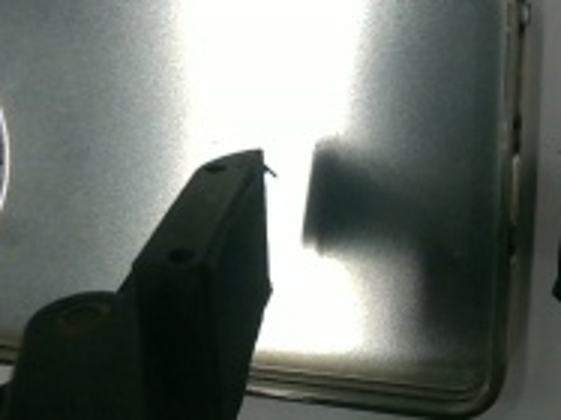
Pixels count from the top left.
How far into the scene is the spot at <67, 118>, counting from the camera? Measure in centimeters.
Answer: approx. 13.6 centimetres
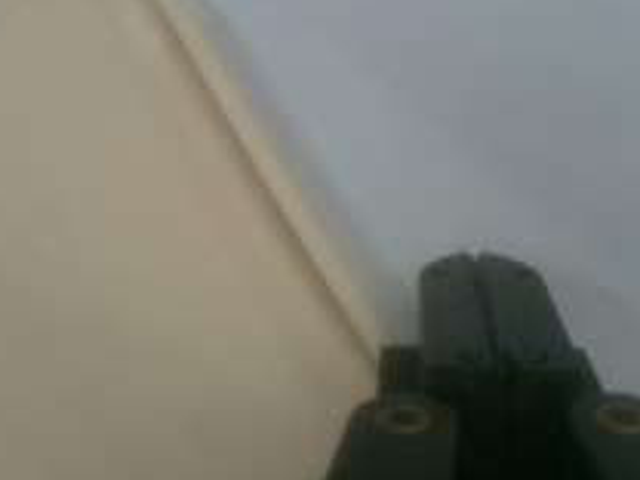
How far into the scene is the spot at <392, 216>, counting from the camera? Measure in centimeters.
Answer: approx. 11.7 centimetres
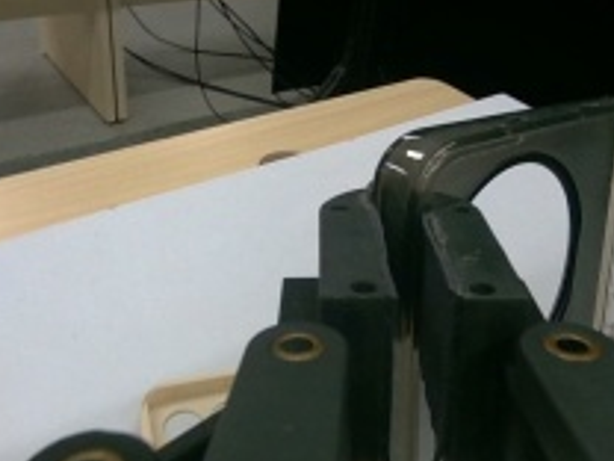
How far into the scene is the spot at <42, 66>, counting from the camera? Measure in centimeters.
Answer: approx. 208.1 centimetres
